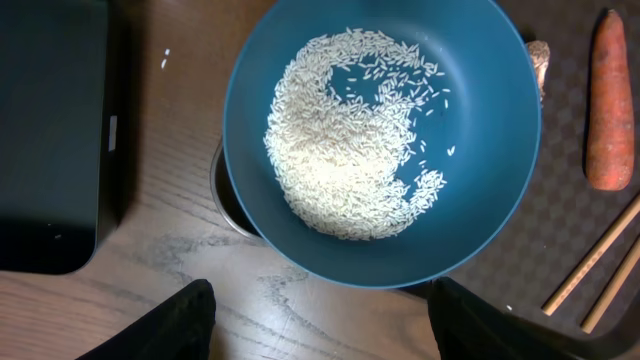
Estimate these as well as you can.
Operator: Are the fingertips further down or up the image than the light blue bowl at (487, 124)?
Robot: The fingertips are further down in the image.
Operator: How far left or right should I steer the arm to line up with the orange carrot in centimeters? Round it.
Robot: Right: 22 centimetres.
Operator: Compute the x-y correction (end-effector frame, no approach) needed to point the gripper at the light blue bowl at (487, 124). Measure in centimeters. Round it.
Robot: Right: 12 centimetres / up: 1 centimetre.
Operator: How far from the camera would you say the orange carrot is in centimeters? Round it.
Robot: 24 centimetres.
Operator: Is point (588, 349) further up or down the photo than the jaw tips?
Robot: Point (588, 349) is further down in the photo.
